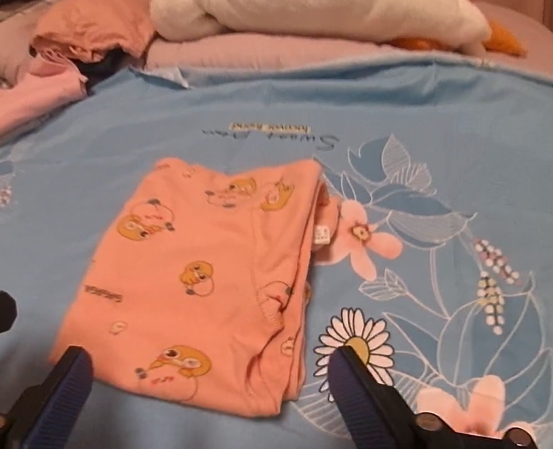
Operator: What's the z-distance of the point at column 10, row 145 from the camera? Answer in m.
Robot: 0.509 meters.
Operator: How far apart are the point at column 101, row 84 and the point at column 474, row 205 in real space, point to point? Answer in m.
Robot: 0.643 meters.
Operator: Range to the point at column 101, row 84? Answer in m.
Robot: 0.587 meters.
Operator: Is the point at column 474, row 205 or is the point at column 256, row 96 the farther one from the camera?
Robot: The point at column 256, row 96.
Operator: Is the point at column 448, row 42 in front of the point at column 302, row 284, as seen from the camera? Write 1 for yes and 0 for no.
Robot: 0
